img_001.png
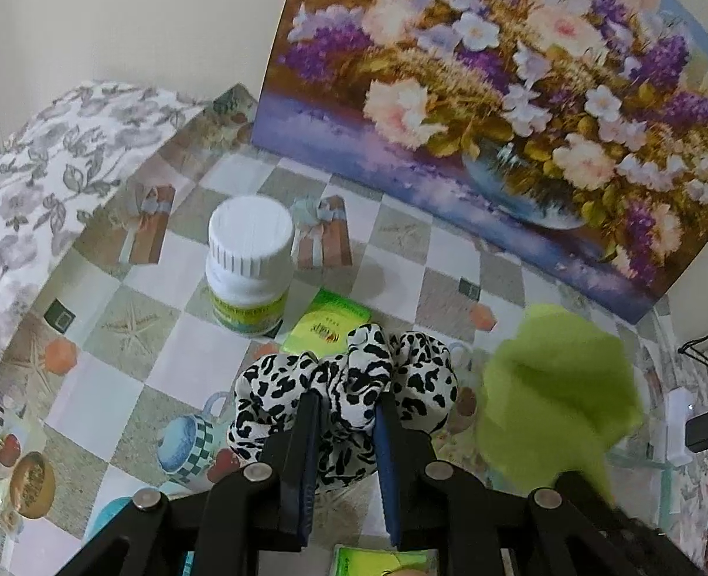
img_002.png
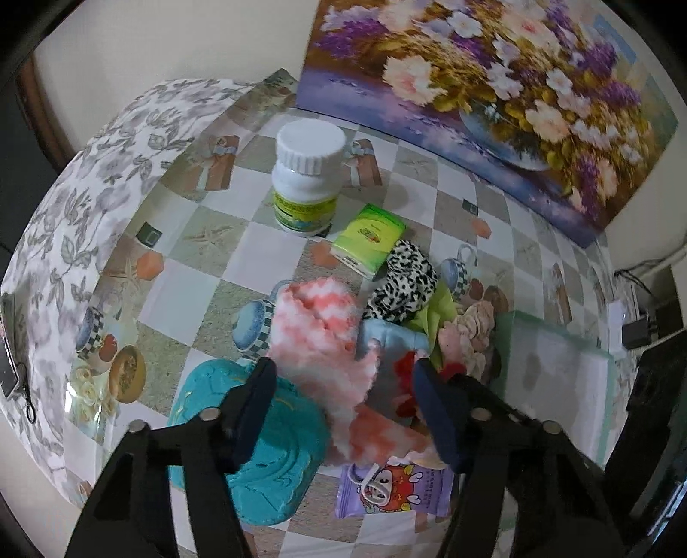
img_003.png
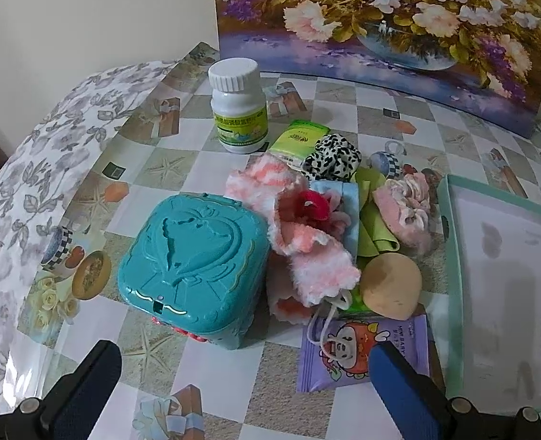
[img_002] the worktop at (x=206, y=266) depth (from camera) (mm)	220
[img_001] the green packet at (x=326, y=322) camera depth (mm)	269
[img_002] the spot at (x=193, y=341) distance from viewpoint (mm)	196
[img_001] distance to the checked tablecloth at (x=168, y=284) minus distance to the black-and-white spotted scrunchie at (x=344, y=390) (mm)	160
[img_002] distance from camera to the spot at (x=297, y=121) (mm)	166
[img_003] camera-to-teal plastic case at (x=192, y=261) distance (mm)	154
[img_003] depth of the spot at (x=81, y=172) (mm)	342
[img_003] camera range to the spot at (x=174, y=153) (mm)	342
